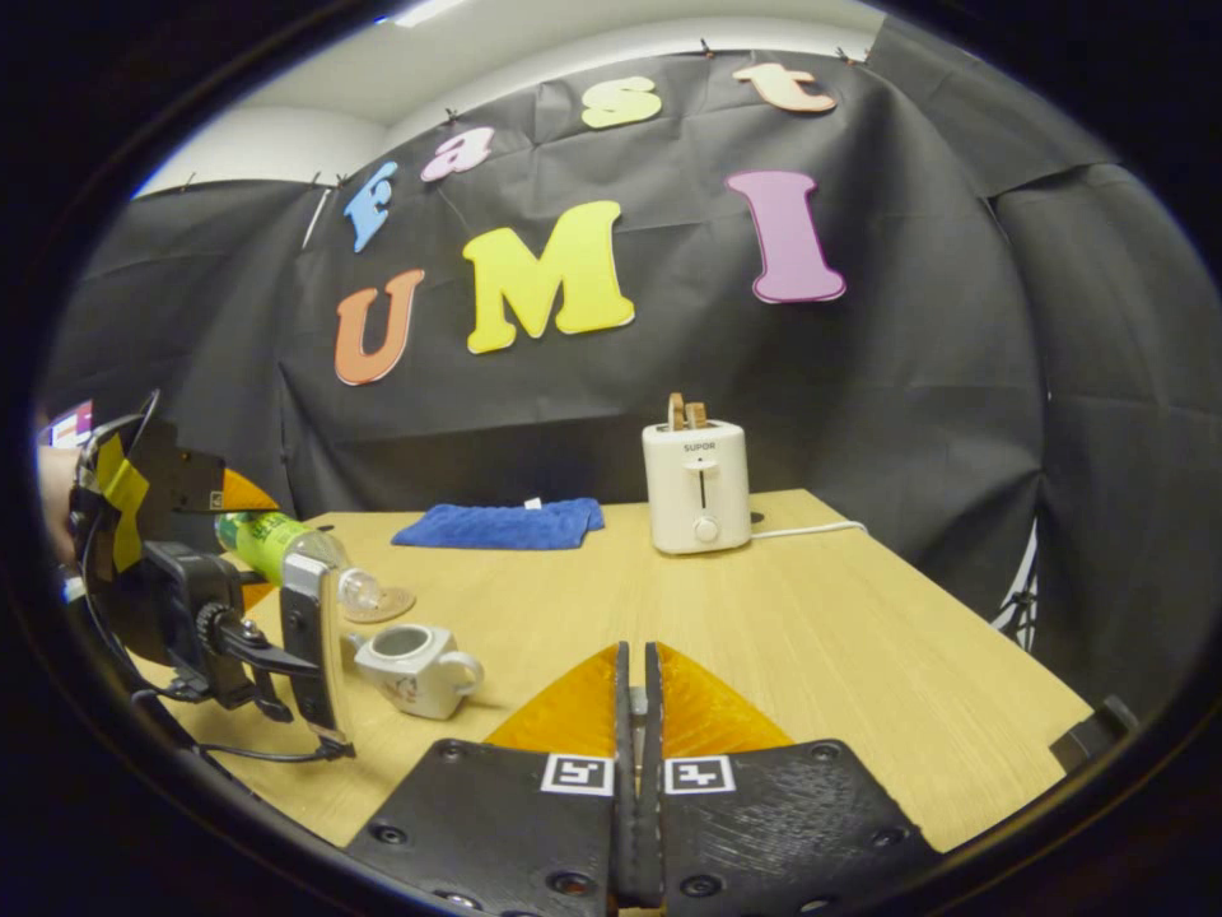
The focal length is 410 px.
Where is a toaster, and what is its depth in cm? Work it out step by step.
Pixel: (696, 487)
Opposite edges: (646, 478), (748, 468)
Span in pixels = sqrt((748 - 646)**2 + (478 - 468)**2) = 102 px
Actual span ~ 12.3 cm
Depth = focal length * actual span / span in pixels = 410 * 12.3 / 102 = 49.4 cm
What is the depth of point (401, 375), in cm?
78.7
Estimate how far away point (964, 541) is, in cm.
52.0
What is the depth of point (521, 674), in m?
0.260
